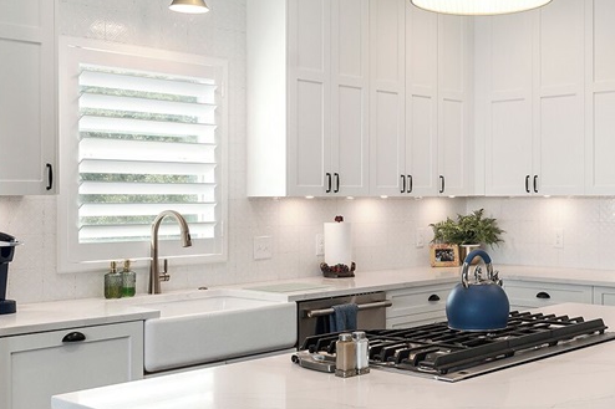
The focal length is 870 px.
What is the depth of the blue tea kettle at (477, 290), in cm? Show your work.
Opposite edges: (477, 248), (477, 331)
Actual span ≈ 23.9 cm
Apparent span = 331 - 248 = 83 px
Distance = focal length * actual span / apparent span = 870 * 23.9 / 83 = 250.5 cm
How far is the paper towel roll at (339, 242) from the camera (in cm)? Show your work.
Opposite edges: (335, 220), (338, 264)
Actual span ≈ 25.0 cm
Apparent span = sqrt((338 - 335)^2 + (264 - 220)^2) = 44 px
Distance = focal length * actual span / apparent span = 870 * 25.0 / 44 = 494.3 cm
